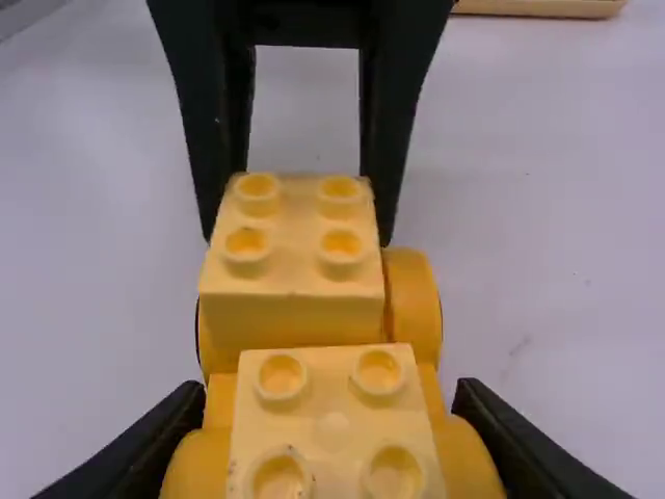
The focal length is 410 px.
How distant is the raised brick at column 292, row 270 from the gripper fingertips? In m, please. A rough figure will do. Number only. 0.04
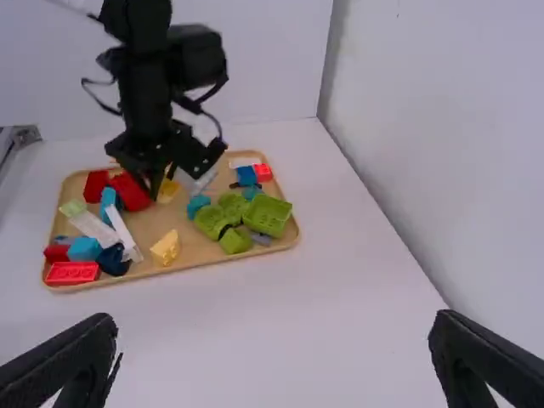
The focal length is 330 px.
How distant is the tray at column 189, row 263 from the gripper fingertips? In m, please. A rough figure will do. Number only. 0.42
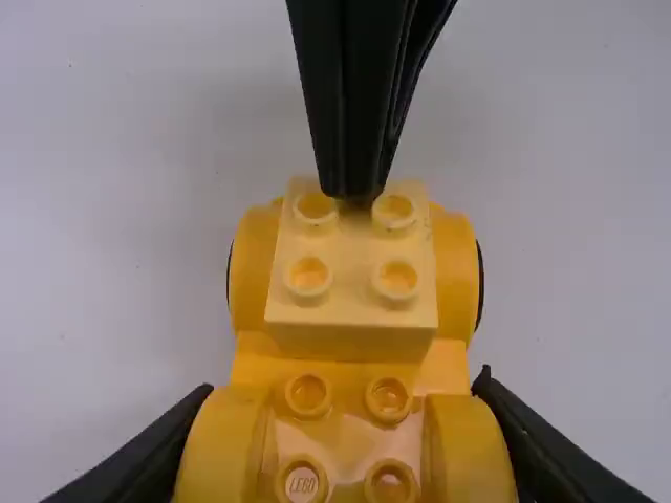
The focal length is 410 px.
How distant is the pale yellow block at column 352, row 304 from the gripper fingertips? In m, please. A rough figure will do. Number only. 0.03
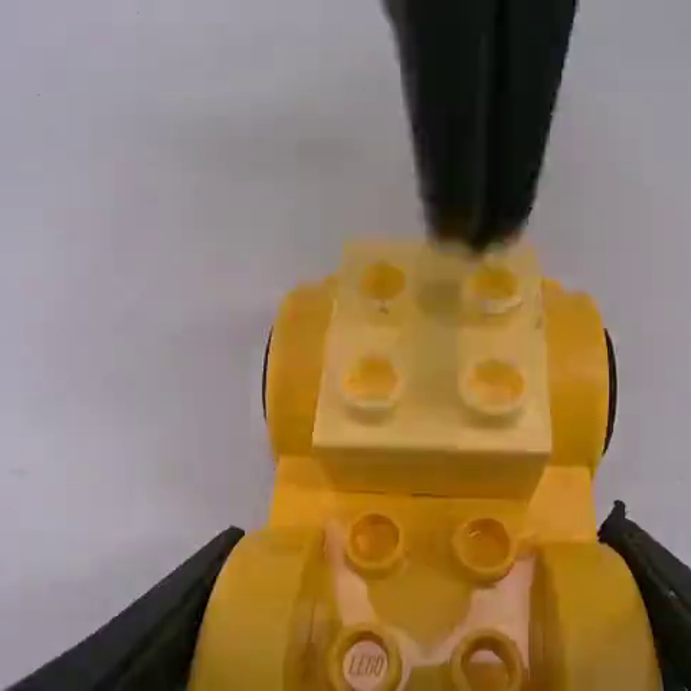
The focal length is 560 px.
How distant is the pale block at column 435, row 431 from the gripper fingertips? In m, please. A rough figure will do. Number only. 0.03
